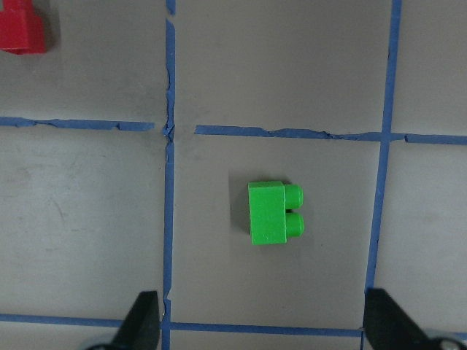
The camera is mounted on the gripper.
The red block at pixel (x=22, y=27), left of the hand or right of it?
left
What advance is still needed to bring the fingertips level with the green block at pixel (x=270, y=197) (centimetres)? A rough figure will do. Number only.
19
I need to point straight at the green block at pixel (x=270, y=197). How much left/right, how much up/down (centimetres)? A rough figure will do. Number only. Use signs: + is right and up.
2, 2
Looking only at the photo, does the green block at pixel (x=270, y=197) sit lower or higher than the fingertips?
higher
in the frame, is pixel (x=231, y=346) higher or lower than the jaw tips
lower
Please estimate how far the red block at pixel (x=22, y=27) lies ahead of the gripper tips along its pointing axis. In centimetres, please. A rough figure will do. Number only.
19
